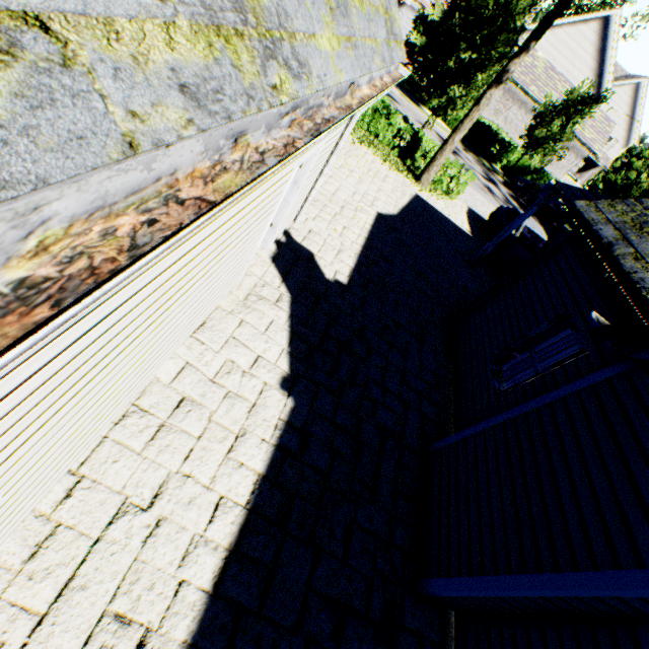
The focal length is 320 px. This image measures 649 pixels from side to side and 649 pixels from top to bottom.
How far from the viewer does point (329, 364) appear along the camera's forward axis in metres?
5.52

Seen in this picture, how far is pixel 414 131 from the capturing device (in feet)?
45.9

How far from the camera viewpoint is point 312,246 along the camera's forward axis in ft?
23.9

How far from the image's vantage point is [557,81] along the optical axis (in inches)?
1086

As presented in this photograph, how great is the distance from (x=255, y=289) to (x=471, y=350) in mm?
4807

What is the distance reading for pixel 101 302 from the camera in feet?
5.69

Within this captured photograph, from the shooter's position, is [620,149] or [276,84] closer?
[276,84]

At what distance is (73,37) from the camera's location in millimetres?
749

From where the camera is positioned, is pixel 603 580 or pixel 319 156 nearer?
pixel 603 580

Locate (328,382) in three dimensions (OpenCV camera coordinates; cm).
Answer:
(6, 95, 528)

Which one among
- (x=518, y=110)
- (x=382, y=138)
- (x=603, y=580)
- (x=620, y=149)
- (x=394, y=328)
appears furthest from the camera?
(x=620, y=149)

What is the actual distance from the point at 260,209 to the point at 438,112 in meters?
15.6

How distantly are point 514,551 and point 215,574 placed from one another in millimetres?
3057

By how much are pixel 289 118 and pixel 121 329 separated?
1749mm

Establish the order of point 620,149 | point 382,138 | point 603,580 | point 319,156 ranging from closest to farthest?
1. point 603,580
2. point 319,156
3. point 382,138
4. point 620,149

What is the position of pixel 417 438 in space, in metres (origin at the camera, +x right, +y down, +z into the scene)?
(1.59, 1.96, 5.57)

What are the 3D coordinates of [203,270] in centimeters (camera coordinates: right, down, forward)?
(-117, -53, 314)

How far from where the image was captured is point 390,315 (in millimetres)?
7273

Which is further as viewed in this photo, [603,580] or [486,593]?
[486,593]

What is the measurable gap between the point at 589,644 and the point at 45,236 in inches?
193

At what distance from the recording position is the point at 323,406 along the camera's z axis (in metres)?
4.98

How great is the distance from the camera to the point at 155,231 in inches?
40.4

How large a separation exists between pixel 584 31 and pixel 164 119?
44.9 metres
